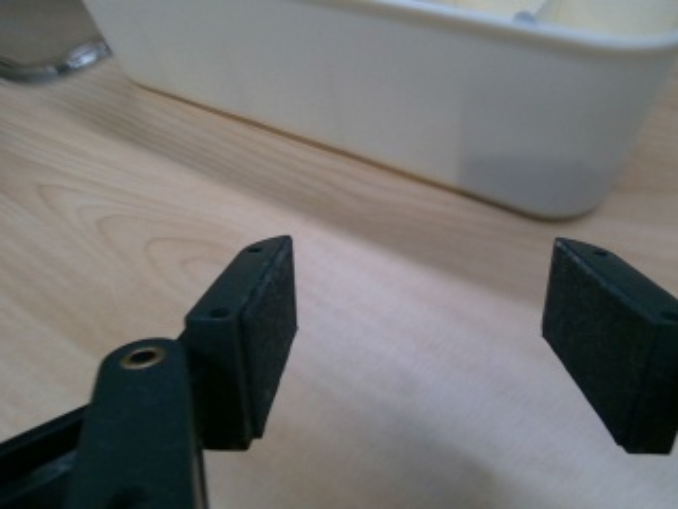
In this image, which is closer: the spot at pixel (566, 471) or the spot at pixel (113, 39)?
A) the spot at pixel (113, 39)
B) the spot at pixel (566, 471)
B
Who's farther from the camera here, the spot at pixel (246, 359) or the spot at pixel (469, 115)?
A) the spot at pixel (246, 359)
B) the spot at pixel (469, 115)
B
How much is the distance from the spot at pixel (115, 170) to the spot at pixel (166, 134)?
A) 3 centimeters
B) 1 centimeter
A
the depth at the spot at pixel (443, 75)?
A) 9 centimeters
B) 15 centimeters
B
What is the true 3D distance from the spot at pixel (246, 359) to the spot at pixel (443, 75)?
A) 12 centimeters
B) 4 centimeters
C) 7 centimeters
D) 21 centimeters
A
